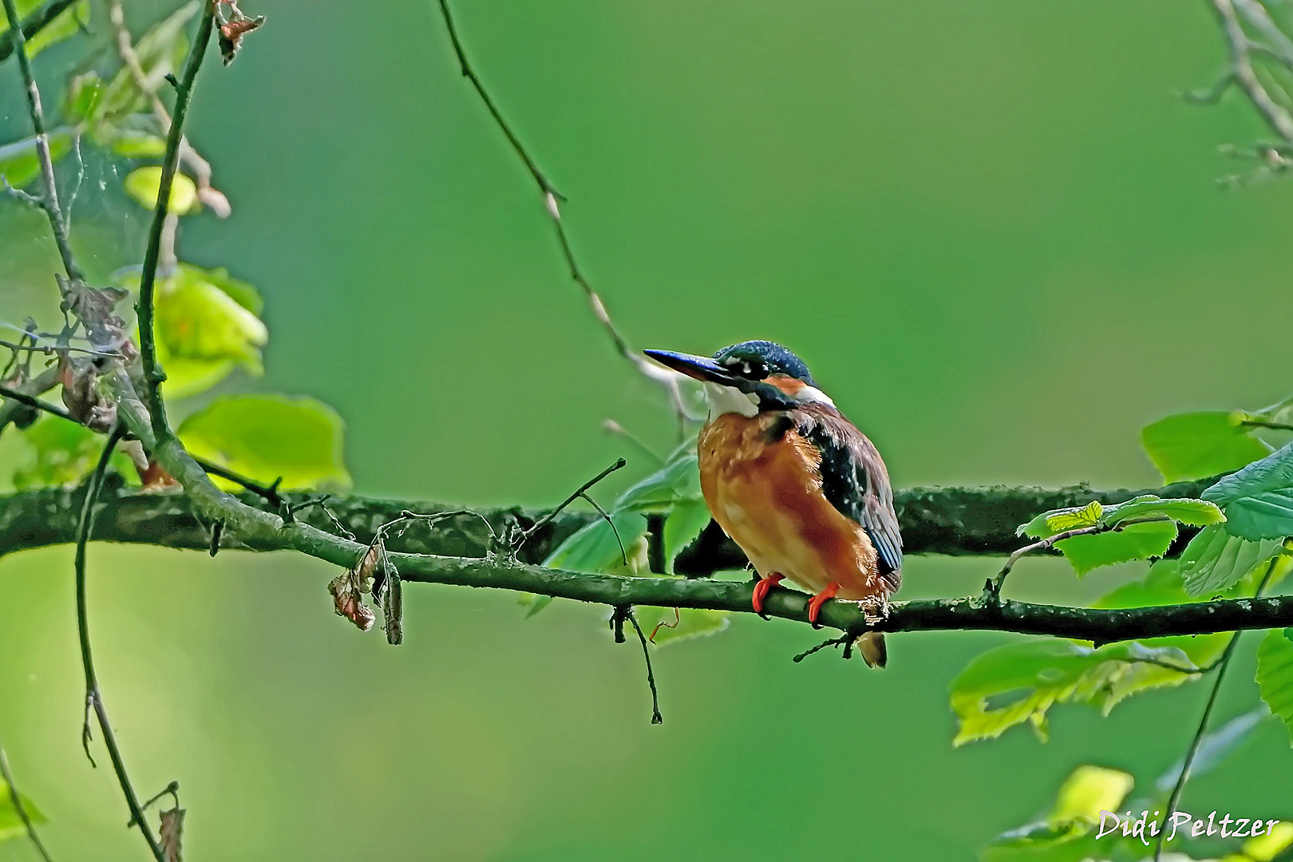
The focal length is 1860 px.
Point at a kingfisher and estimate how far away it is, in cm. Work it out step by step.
Location: (794, 481)
Opposite edges: (719, 352), (884, 659)
Size in pixels = sqrt((884 - 719)^2 + (659 - 352)^2) = 349 px
Physical size ≈ 11.8 cm
Depth = focal length * physical size / size in pixels = 1860 * 11.8 / 349 = 62.9 cm
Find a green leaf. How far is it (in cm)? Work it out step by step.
Location: (1050, 682)
Opposite edges: (952, 701), (1184, 654)
Size in pixels = sqrt((1184 - 952)^2 + (701 - 654)^2) = 237 px
Physical size ≈ 7.6 cm
Depth = focal length * physical size / size in pixels = 1860 * 7.6 / 237 = 59.6 cm
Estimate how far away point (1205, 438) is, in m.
0.566
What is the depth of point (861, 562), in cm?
62.0
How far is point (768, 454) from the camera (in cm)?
62.8
